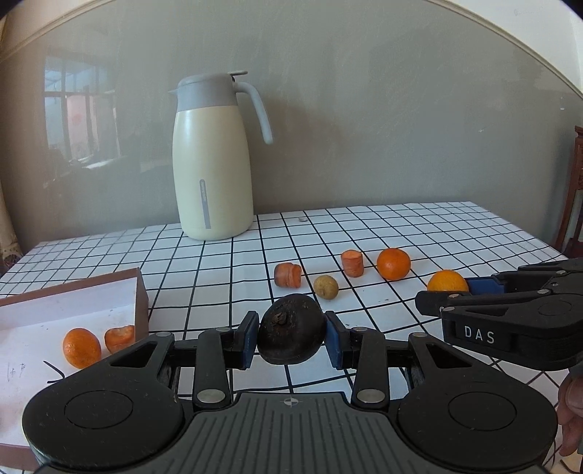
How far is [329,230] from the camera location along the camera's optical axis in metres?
0.47

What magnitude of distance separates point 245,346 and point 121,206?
0.55m

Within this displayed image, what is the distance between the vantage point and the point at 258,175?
0.54 m

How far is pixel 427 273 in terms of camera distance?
0.34 m

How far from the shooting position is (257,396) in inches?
2.42

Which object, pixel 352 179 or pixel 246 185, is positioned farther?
pixel 352 179

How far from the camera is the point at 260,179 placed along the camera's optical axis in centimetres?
54.2

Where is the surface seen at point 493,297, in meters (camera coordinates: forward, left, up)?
(0.118, -0.111, -0.025)

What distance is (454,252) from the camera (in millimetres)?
384

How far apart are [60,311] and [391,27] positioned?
791 mm

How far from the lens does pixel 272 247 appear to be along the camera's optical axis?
0.42 m

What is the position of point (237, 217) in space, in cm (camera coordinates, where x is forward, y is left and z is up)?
(44.2, 8.9, 5.7)

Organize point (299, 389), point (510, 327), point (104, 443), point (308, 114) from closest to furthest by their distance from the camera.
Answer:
point (104, 443) < point (510, 327) < point (299, 389) < point (308, 114)

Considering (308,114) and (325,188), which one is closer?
(308,114)

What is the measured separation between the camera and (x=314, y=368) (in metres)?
0.22

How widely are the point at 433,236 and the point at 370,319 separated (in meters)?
0.26

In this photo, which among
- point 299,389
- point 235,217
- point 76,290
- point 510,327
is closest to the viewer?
point 510,327

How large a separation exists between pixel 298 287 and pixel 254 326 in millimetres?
195

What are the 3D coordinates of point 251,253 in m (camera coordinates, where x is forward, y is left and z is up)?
(0.400, 0.059, -0.003)

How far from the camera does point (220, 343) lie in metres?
0.09

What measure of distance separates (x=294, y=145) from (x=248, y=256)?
267 millimetres

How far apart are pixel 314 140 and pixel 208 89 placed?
0.25 metres

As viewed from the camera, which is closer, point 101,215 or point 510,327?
point 510,327
